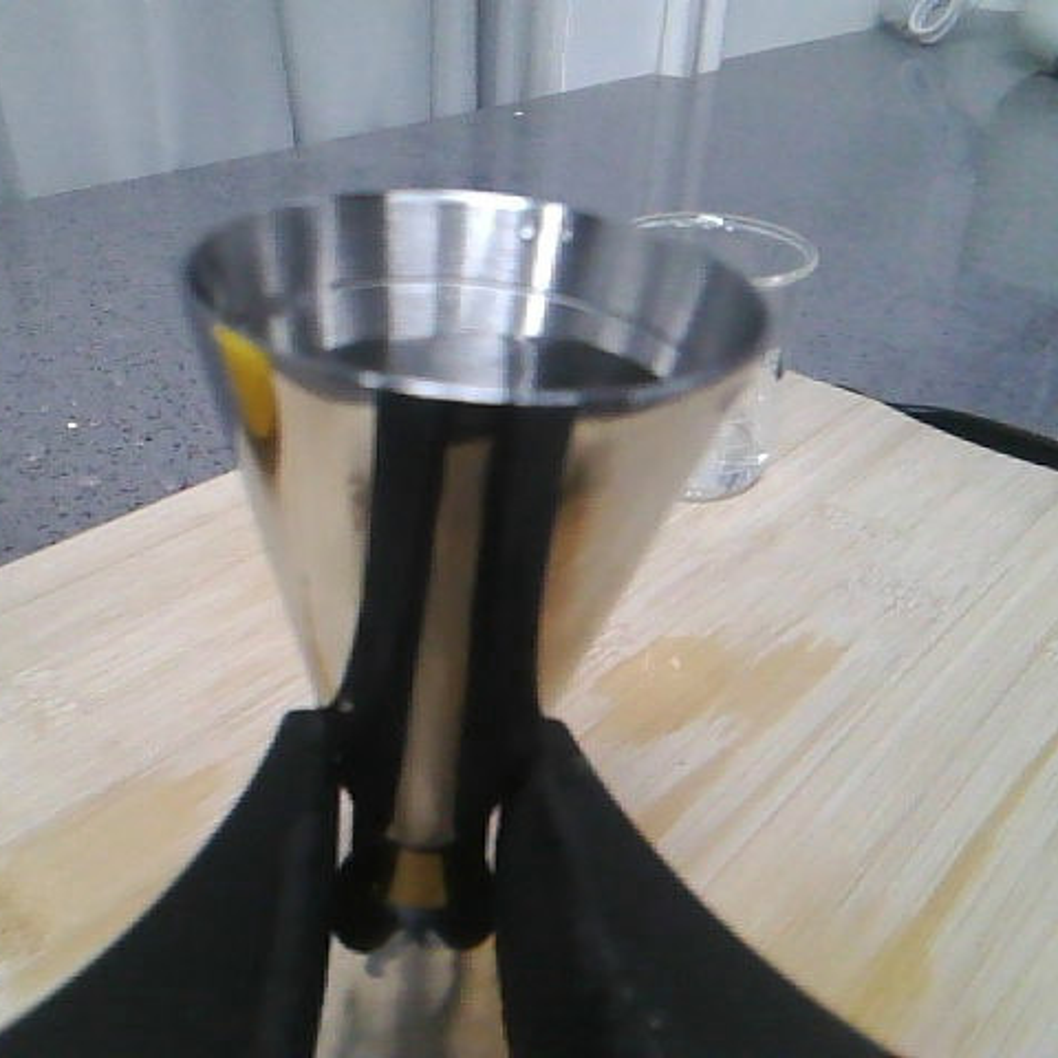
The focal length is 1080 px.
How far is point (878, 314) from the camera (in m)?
0.436
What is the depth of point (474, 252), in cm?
10.6
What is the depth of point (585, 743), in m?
0.205
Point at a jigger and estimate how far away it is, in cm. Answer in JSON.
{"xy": [549, 406], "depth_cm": 6.7}
